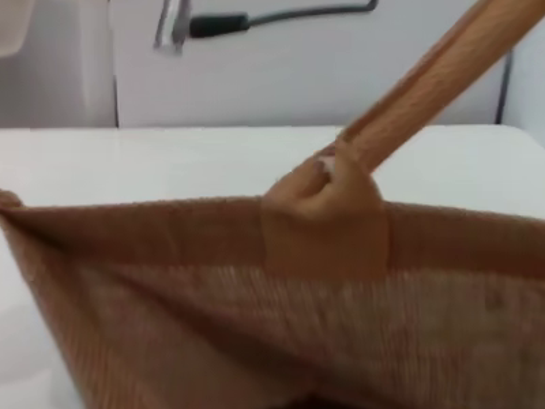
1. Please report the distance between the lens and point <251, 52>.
78.8 centimetres.
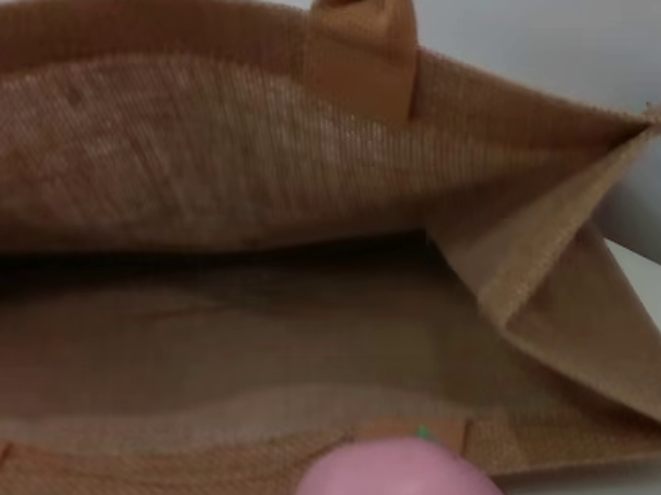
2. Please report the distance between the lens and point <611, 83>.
49.6 centimetres.
